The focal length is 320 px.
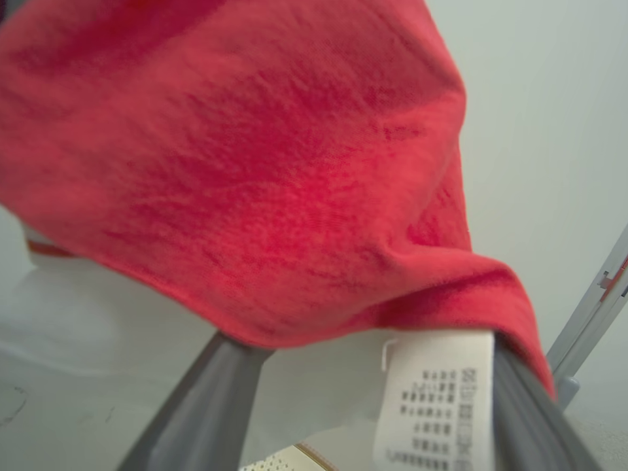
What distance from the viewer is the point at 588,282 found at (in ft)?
2.129

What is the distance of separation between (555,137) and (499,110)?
0.136 m

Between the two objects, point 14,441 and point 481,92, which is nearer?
point 14,441

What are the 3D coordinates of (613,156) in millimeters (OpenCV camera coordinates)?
(625, -167, 591)

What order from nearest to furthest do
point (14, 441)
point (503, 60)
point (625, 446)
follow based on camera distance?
point (625, 446) → point (14, 441) → point (503, 60)

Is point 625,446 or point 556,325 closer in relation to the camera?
point 625,446

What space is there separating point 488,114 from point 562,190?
0.793 ft

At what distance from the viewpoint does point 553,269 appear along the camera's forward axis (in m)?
0.684

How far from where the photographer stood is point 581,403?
68.5 centimetres

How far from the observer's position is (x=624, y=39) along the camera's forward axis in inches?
21.66

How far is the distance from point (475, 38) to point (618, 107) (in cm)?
34.2

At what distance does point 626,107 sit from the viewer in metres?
0.567

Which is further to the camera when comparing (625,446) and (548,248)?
(548,248)

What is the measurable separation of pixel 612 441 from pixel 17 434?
3.093 ft

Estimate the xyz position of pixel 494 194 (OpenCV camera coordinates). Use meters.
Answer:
(0.439, -0.099, 0.733)

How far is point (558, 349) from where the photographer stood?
702 mm

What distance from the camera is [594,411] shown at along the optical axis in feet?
2.197

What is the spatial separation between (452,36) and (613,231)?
0.567 meters

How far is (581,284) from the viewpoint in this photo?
25.84 inches

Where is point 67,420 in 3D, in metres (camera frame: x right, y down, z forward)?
(-0.454, 0.340, 0.608)

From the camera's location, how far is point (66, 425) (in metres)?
0.599

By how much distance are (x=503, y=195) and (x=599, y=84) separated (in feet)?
0.966

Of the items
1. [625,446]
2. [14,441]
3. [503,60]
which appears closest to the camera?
[625,446]
